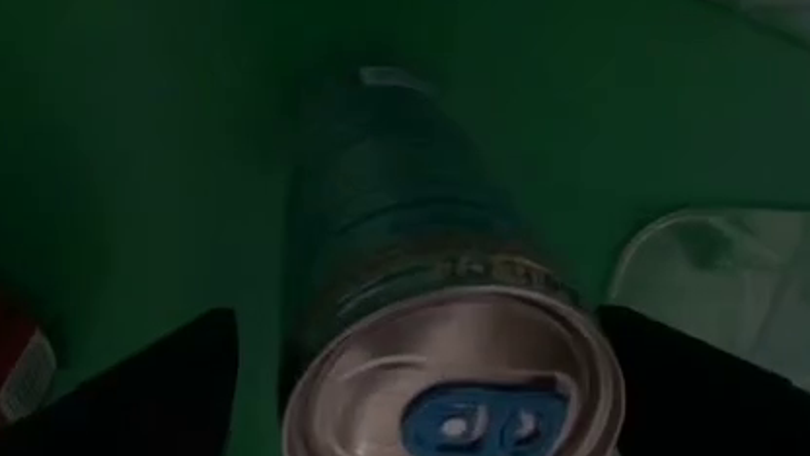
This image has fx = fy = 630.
Q1. How far does the upright light-blue soda can at pixel (x=442, y=355) sit from the gripper fingertips? No need to be exact.
A1. 22 mm

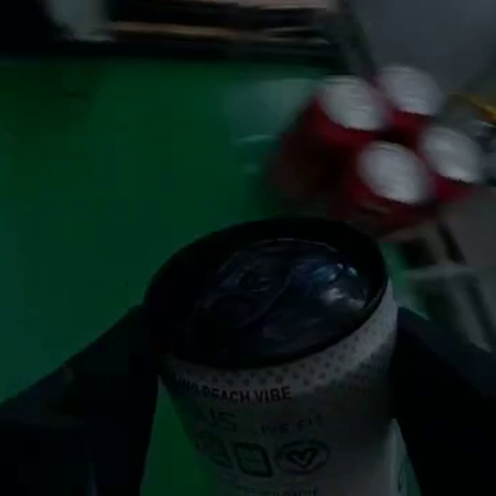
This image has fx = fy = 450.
Q2. How far does the white-and-silver soda can at pixel (x=279, y=365) sit from the gripper fingertips?
a: 109 mm
b: 29 mm
c: 15 mm
d: 57 mm
A2. b: 29 mm

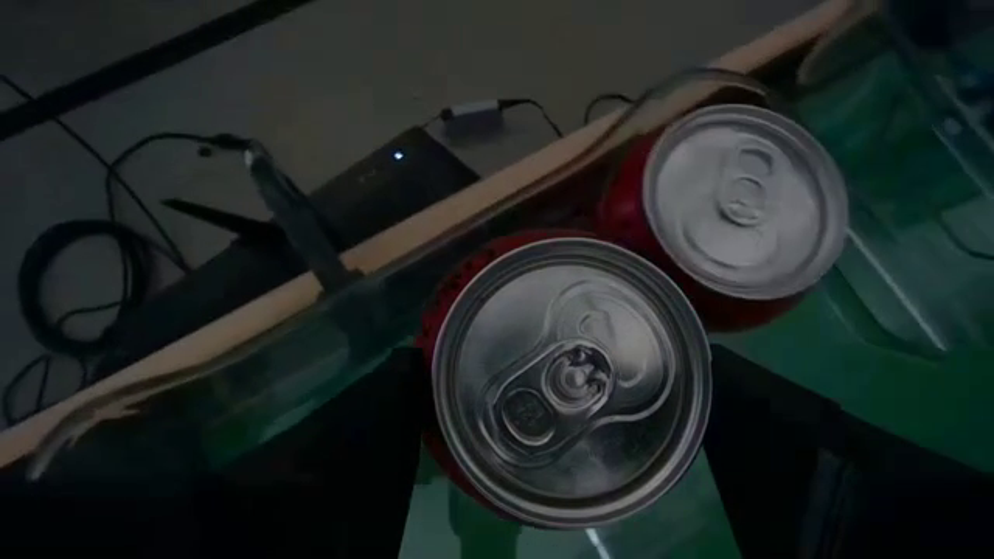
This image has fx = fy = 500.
Q3. How far does the red soda can at pixel (x=572, y=381) sit from the gripper fingertips? No need to be exact.
A3. 16 mm

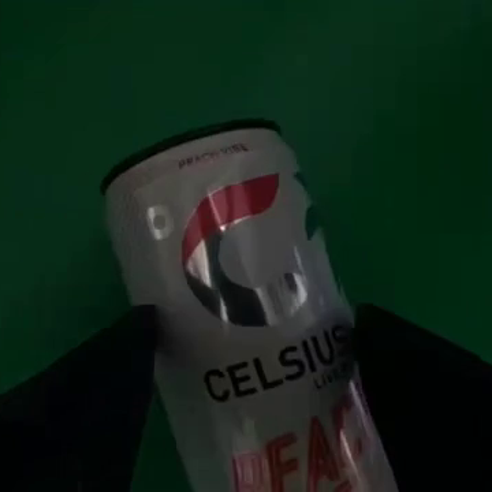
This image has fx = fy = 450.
Q4. How far does the can at pixel (x=241, y=301) sit from the gripper fingertips?
a: 14 mm
b: 69 mm
c: 31 mm
d: 150 mm
A4. a: 14 mm

